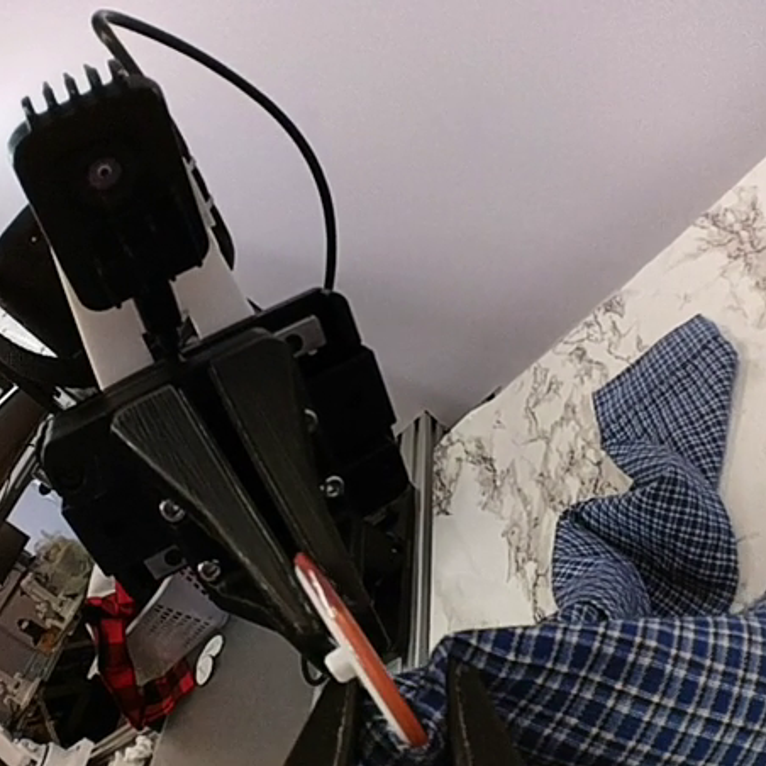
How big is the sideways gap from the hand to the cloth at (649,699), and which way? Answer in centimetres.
4.7 centimetres right to line up with the cloth at (649,699).
